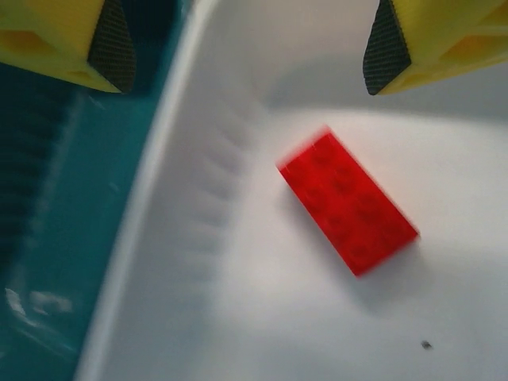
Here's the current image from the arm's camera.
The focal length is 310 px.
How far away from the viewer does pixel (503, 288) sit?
123 mm
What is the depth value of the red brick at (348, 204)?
135 mm
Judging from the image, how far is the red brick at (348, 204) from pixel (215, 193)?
69 mm
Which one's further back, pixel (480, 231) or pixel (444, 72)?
pixel (480, 231)
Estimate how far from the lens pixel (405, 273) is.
138 mm
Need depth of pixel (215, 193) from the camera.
165 mm
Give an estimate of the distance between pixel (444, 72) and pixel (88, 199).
227 mm
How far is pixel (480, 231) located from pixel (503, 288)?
24 mm
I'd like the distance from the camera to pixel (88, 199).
224 mm
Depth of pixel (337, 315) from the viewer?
145 mm
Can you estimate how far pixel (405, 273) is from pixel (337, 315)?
36 mm
